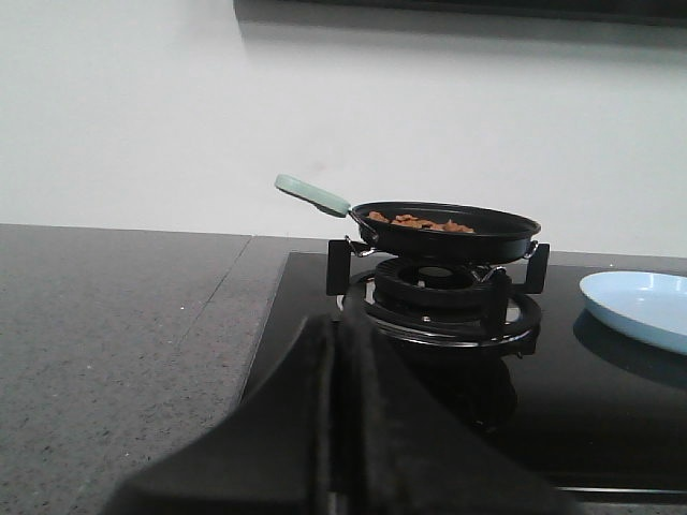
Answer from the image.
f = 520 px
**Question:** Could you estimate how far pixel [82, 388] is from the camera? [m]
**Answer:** 0.331 meters or so.

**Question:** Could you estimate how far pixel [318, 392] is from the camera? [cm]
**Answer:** Roughly 8.7 centimeters from the viewpoint.

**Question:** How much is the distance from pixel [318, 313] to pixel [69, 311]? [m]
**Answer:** They're about 0.211 meters apart.

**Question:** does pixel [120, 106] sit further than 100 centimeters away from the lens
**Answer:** No

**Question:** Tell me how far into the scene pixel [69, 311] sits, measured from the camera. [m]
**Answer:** Its depth is about 0.451 meters.

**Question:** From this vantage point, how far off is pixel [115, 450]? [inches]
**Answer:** Close to 10.8 inches.

